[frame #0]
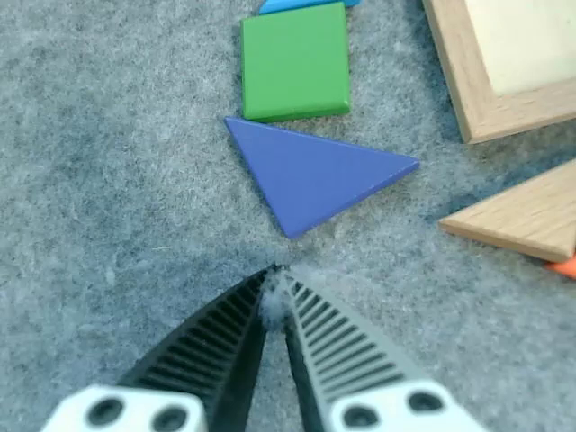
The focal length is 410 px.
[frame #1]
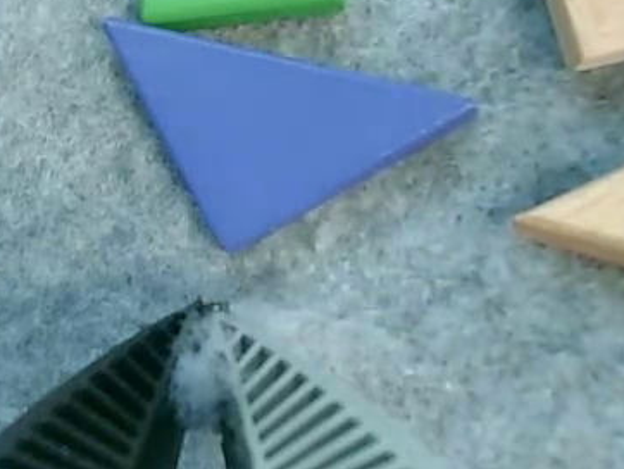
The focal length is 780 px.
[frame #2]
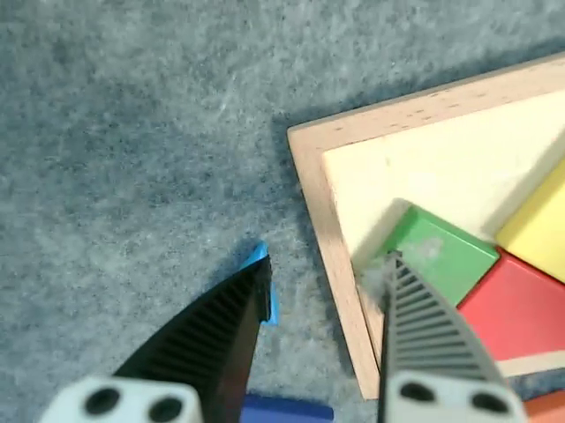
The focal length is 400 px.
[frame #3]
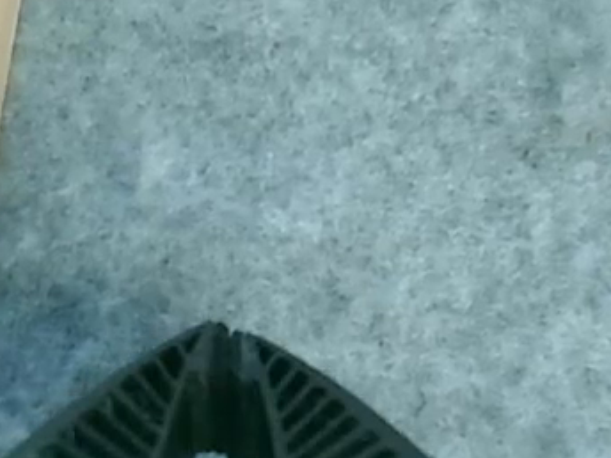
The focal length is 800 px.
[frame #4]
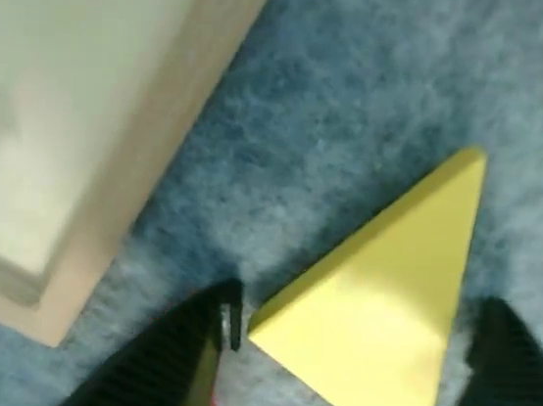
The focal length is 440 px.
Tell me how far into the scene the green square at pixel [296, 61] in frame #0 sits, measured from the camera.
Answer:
130 millimeters.
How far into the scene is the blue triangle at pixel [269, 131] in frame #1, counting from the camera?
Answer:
126 millimeters.
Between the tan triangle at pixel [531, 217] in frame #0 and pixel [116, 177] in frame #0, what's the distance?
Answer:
135 millimeters.
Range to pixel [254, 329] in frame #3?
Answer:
152 millimeters.
